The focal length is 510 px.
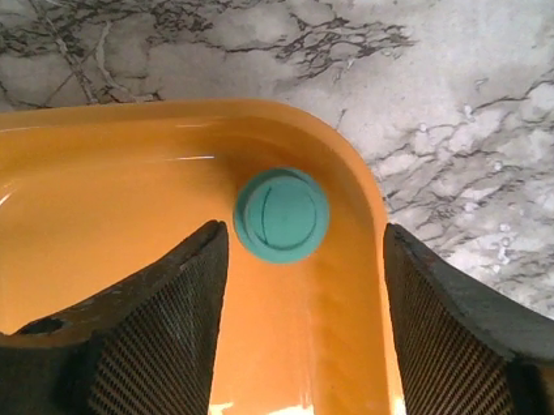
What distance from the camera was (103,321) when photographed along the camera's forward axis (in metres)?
0.081

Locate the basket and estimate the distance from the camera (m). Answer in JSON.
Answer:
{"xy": [50, 196], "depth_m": 0.213}

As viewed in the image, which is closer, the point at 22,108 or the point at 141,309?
the point at 141,309

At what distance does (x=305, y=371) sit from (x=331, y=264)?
5.8 centimetres

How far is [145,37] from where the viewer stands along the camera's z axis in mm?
217

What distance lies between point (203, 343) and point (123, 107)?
3.07 inches

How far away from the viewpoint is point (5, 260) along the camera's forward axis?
21.2 cm

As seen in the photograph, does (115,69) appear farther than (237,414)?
No

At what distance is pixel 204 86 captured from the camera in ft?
0.736

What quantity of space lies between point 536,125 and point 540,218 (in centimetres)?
5.0

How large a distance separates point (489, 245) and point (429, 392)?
0.633ft

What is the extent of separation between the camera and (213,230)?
13.7 cm

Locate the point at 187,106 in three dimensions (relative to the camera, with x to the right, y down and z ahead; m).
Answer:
(-0.028, -0.032, 0.159)

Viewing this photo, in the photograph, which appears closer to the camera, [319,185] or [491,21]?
[319,185]

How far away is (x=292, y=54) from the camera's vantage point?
231mm

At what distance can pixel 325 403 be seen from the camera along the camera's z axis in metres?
0.239

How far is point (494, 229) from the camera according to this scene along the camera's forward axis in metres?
0.261

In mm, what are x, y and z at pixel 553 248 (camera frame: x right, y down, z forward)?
(150, 22, 269)
